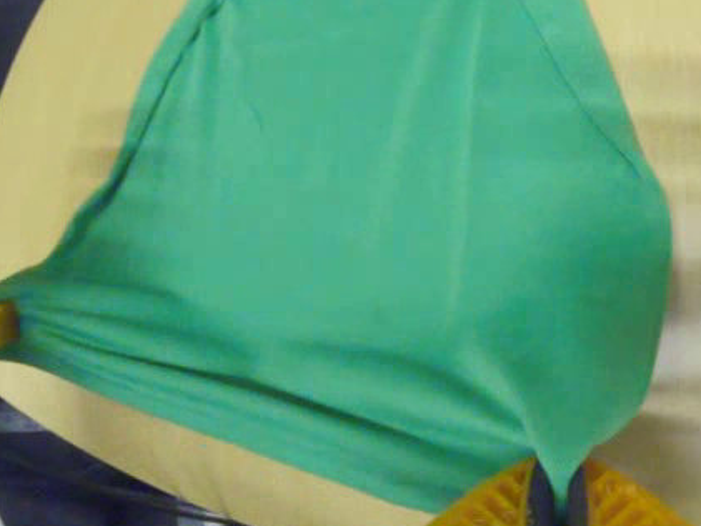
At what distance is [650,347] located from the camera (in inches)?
7.24

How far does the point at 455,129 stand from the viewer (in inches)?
9.38

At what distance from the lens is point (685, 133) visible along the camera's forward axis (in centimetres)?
18.8

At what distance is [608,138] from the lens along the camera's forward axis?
0.203 meters

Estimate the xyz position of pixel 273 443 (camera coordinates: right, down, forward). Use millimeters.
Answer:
(-48, 108, 277)

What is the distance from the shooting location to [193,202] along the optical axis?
316 millimetres

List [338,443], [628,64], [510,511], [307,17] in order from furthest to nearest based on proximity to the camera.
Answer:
[307,17] → [338,443] → [628,64] → [510,511]

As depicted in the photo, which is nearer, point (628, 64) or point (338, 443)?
point (628, 64)

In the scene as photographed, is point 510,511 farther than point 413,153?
No

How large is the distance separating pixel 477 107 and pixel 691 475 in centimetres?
21.2

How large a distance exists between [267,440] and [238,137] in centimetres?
18.9

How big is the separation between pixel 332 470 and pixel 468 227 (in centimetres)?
15.4

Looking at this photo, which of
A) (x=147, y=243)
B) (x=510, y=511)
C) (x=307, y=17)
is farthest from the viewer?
(x=147, y=243)

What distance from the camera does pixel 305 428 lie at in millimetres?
259

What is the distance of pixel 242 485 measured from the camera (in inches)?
11.91

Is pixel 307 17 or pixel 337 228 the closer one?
pixel 337 228

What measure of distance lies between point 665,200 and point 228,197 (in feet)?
0.753

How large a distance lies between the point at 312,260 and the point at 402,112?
93 mm

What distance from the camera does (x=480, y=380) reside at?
0.707 feet

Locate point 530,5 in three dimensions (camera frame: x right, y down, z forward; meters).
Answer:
(0.080, -0.148, 0.230)

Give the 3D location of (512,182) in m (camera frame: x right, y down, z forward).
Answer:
(0.069, -0.040, 0.222)

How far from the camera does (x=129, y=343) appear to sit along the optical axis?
32.5 centimetres

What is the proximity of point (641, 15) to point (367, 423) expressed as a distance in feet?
0.851
